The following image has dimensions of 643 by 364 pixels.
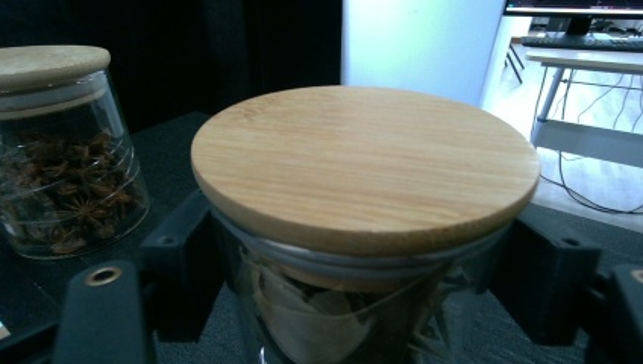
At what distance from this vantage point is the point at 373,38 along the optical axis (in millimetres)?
1615

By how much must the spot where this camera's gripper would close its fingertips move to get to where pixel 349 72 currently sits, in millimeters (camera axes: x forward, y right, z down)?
(1654, 147, -593)

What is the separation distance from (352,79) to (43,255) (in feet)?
5.760

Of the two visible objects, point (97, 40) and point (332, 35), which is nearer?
point (97, 40)

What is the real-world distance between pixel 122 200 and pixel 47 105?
0.181 ft

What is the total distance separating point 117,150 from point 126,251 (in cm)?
5.0

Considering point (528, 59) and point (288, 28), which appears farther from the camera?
point (288, 28)

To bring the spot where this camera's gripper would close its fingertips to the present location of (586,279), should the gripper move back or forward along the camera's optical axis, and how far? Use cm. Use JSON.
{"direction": "back", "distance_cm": 4.8}

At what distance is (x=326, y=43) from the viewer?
62.05 inches

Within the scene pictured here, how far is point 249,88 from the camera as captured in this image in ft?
4.631

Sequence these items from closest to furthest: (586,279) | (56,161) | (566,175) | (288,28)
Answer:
(586,279) < (56,161) < (288,28) < (566,175)

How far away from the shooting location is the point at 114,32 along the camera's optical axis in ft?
3.347

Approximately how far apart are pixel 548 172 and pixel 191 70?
6.548 ft

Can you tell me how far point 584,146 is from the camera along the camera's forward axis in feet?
4.870

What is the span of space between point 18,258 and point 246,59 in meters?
1.314

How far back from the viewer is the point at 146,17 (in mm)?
1088

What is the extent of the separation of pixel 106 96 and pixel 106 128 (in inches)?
0.57

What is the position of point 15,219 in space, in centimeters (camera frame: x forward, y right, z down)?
(14.4, -13.4, 1.7)

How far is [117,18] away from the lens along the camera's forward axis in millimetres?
1017

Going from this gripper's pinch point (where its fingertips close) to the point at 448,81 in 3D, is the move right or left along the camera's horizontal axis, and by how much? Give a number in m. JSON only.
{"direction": "right", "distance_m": 0.596}

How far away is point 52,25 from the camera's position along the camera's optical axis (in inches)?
35.17

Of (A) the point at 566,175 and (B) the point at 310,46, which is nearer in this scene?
(B) the point at 310,46

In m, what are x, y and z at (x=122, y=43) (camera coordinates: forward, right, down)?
(1.049, -0.636, -0.443)

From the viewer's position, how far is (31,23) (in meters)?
0.858

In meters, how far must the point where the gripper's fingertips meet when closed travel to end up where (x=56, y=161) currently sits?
0.125

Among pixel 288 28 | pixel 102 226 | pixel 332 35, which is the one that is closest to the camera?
pixel 102 226

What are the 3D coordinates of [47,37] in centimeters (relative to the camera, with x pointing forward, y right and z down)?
(89.4, -74.4, -39.4)
